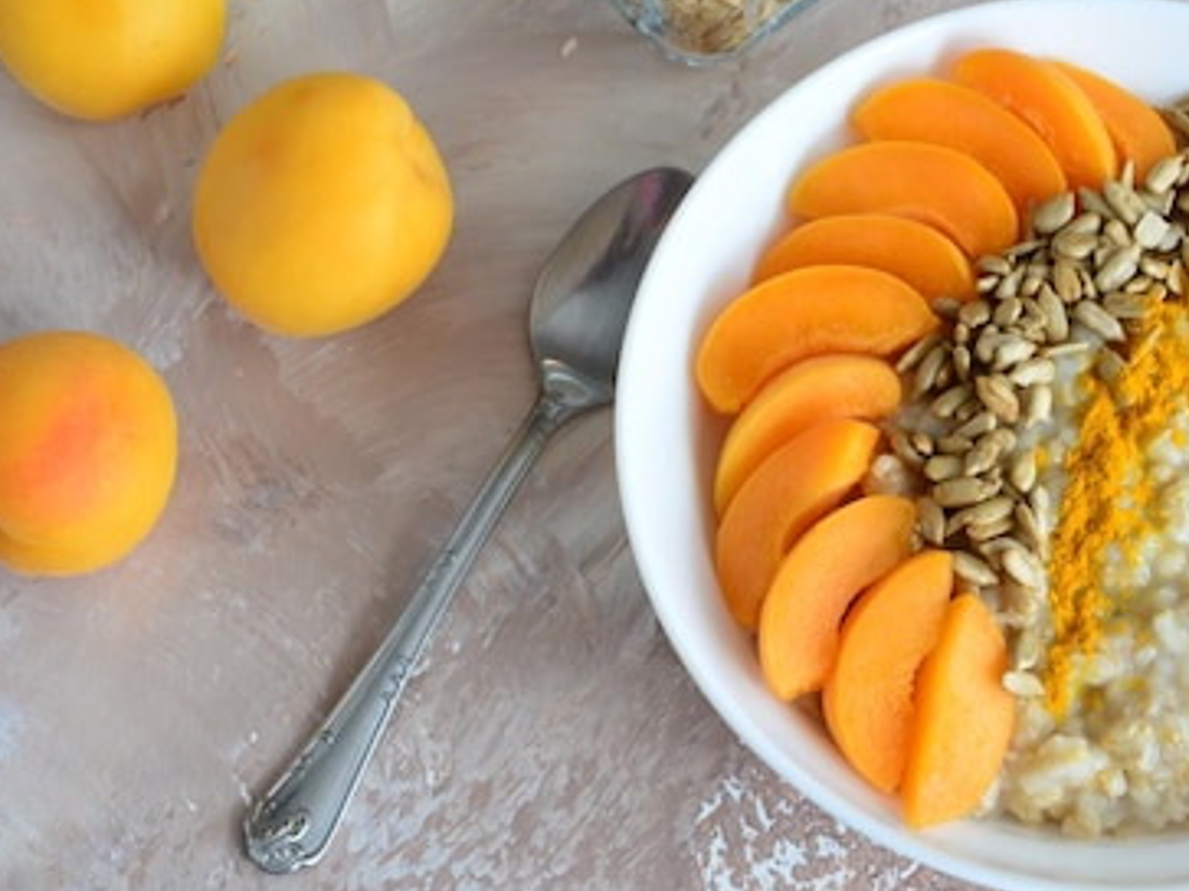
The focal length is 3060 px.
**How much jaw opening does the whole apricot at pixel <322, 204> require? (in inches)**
1.9 inches

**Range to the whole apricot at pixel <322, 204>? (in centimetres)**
55.4 centimetres

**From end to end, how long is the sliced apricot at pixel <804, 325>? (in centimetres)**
4.2 centimetres

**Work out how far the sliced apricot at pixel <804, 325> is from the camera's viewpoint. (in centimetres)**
55.0 centimetres

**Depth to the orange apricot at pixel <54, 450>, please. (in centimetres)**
54.8 centimetres

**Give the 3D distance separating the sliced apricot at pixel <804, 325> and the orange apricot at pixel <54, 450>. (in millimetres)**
136 millimetres

